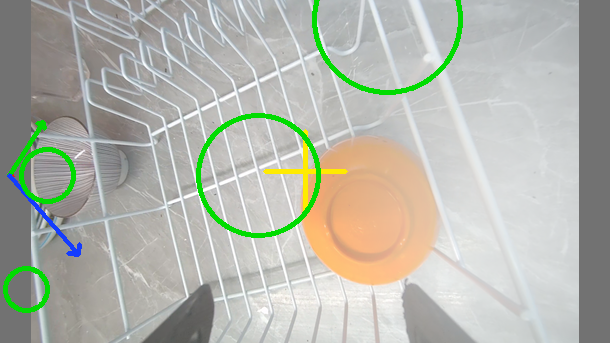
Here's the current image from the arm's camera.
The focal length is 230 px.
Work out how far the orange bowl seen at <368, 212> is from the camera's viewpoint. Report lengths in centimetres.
14.5

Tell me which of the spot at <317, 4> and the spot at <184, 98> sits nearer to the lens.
spot at <317, 4>

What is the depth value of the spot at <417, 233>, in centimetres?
13.9

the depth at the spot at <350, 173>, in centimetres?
15.1

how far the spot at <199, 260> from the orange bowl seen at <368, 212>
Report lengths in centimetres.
23.2

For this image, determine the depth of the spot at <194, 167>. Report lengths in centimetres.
28.5

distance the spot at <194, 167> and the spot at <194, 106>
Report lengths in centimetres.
7.2

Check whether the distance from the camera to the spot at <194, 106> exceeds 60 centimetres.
no

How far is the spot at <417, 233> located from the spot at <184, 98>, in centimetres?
29.8

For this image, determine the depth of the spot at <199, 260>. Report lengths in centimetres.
28.2

